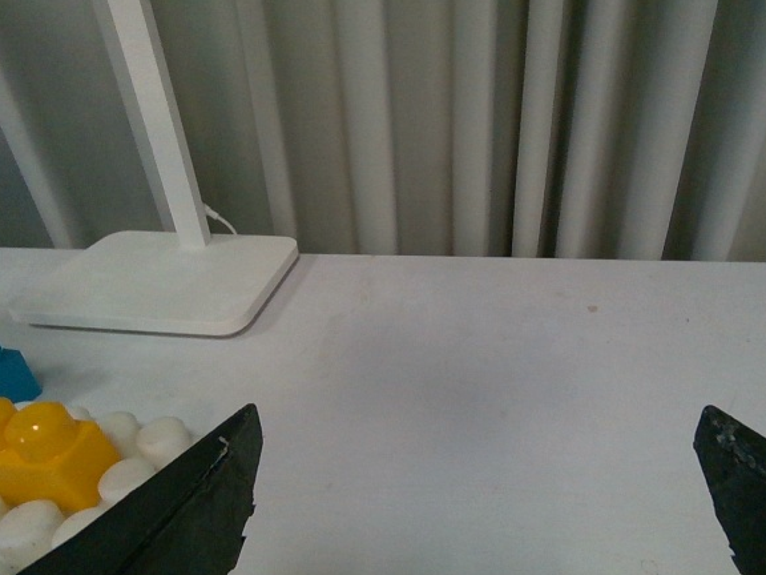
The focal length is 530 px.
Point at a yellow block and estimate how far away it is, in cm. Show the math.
Position in the image: (56, 455)
Endpoints: (56, 503), (61, 404)
Size in pixels = √((61 − 56)² + (503 − 404)²) = 99 px
True size ≈ 4.8 cm
Depth = focal length × true size / size in pixels = 530 × 4.8 / 99 = 25.7 cm
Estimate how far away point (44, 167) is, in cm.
55.4
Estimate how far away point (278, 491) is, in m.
0.30
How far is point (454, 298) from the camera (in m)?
0.47
